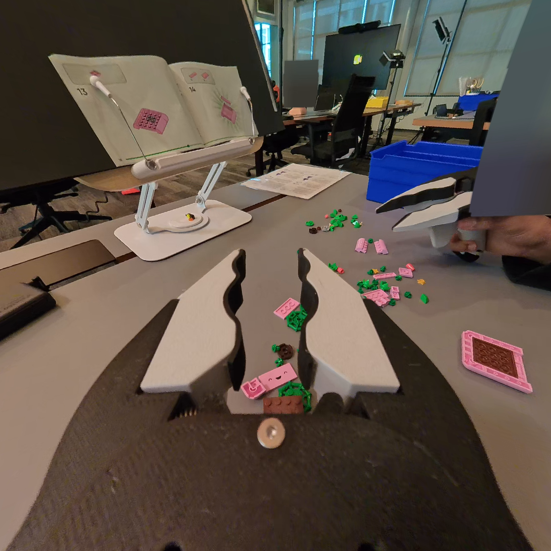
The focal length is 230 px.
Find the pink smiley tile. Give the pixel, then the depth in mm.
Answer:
(277, 377), 209 mm

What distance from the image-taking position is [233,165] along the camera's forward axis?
3592 millimetres

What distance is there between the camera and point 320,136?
2483 mm

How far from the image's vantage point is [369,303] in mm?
92

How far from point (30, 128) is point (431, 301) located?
0.45m

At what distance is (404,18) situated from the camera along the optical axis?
4967 millimetres

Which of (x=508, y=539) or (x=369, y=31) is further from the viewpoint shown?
(x=369, y=31)

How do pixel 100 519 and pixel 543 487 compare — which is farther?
pixel 543 487

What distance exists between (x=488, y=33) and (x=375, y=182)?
22.920 feet

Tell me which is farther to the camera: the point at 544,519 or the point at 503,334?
the point at 503,334

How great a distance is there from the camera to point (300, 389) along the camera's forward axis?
20.0 centimetres

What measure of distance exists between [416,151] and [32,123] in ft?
2.41

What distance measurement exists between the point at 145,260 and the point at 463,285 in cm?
45.5

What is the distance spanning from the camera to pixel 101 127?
24.4 cm

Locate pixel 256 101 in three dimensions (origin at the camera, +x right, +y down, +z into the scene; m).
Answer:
(-0.034, -0.318, 0.422)

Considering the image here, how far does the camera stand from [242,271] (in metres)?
0.13

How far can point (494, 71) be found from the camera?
4.51 metres

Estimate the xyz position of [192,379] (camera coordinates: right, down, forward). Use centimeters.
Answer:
(-2.3, 2.9, 6.4)
